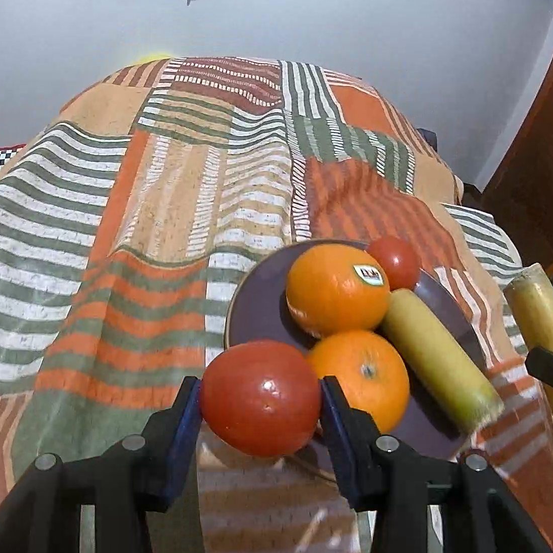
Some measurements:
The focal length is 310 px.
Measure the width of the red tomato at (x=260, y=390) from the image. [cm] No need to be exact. 4 cm wide.
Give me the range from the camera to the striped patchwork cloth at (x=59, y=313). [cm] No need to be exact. Roughly 19 cm.
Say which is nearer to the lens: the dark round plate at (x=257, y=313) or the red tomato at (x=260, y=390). That would be the red tomato.
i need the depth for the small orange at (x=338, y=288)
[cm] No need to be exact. The small orange at (x=338, y=288) sits about 17 cm away.
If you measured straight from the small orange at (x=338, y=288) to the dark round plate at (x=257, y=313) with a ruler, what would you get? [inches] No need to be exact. My estimate is 2 in.
